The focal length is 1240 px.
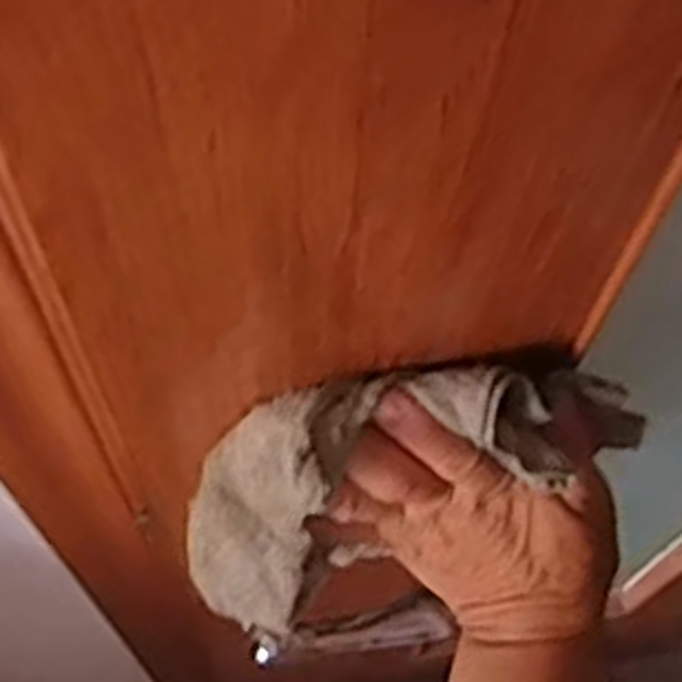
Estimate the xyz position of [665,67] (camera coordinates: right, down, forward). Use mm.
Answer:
(72, -61, 277)

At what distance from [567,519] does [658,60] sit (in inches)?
8.97

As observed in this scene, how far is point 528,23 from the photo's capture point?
0.25m

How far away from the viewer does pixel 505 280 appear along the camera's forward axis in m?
0.36

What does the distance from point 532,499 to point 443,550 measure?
0.146 ft

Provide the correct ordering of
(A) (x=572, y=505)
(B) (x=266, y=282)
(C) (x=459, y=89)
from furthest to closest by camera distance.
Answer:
1. (A) (x=572, y=505)
2. (B) (x=266, y=282)
3. (C) (x=459, y=89)

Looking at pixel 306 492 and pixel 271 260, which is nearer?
pixel 271 260

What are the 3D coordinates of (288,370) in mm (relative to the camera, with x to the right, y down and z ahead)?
(-17, 10, 400)

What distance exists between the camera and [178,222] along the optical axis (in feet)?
0.95

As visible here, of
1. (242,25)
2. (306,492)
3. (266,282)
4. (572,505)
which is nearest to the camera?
(242,25)

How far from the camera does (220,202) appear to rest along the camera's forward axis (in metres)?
0.29

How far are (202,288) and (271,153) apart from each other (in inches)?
2.40

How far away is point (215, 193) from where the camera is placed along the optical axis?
284mm

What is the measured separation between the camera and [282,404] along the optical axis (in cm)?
40.5

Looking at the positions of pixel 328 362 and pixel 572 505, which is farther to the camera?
pixel 572 505

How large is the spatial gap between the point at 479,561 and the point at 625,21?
0.27 metres

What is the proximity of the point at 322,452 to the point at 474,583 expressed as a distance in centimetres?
12.1

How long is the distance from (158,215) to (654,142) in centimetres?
12.2

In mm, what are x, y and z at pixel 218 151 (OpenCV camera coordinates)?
(-26, -40, 266)

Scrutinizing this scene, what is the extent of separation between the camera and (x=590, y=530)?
46.7cm

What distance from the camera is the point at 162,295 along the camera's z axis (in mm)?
322

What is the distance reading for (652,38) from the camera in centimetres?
26.4

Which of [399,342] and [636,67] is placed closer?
[636,67]
